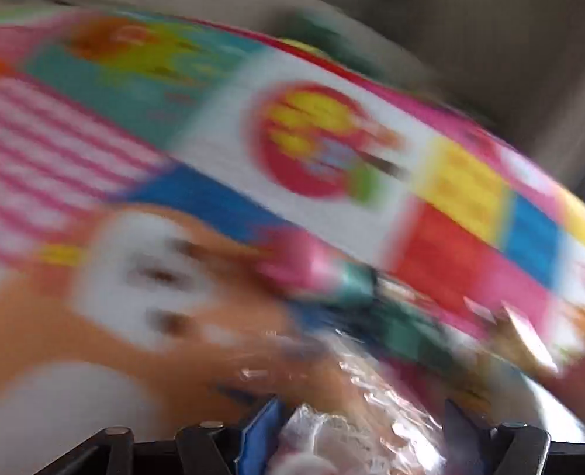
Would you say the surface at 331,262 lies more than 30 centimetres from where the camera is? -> no
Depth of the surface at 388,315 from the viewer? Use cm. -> 25.5 centimetres
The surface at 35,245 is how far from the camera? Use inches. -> 7.7 inches
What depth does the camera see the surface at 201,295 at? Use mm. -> 220 millimetres
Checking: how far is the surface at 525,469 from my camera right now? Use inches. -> 2.6 inches
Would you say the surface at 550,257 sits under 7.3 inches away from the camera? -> no
